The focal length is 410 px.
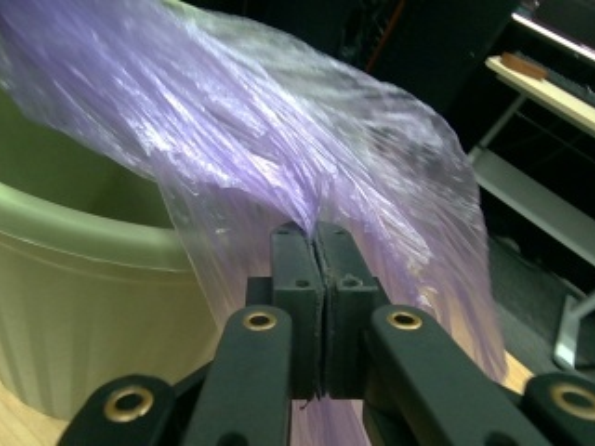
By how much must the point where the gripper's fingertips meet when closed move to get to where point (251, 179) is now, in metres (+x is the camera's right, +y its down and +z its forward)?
(-0.014, -0.019, -0.001)

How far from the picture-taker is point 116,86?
0.387 ft

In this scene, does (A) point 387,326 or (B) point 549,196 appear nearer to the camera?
(A) point 387,326

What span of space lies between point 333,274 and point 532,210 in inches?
77.44

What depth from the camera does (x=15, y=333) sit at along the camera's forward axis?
16.8cm

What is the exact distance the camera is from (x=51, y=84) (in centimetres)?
11.9

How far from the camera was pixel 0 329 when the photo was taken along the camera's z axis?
172 mm

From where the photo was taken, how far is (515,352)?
4.961ft

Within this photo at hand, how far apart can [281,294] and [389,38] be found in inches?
81.72

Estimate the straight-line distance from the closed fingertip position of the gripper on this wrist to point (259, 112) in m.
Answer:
0.05

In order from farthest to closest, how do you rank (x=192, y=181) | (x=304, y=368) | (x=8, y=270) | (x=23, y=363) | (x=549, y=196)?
(x=549, y=196) → (x=23, y=363) → (x=8, y=270) → (x=192, y=181) → (x=304, y=368)

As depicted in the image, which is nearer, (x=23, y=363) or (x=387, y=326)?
(x=387, y=326)

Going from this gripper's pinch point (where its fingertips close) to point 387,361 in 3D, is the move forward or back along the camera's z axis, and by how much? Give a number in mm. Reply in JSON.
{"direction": "back", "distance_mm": 51}

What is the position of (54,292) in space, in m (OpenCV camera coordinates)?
(-0.087, 0.025, 0.139)

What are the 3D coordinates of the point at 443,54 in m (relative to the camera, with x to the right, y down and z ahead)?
(0.567, -0.657, 1.609)

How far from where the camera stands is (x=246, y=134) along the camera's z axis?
12.6cm

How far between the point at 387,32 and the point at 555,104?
0.90 metres

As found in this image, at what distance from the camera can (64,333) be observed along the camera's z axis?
0.16 meters

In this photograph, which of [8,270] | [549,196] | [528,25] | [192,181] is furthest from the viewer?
[549,196]

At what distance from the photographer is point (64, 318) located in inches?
5.93

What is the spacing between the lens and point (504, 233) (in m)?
2.06

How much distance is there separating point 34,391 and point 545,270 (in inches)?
88.54

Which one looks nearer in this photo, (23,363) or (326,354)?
(326,354)

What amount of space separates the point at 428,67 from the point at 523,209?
732 mm

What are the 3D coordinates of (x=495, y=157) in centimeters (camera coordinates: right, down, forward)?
(85.4, -28.6, 179.9)

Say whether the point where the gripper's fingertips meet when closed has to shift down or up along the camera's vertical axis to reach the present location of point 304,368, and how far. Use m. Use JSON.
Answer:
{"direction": "down", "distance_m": 0.021}

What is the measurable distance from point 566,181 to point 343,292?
2.06m
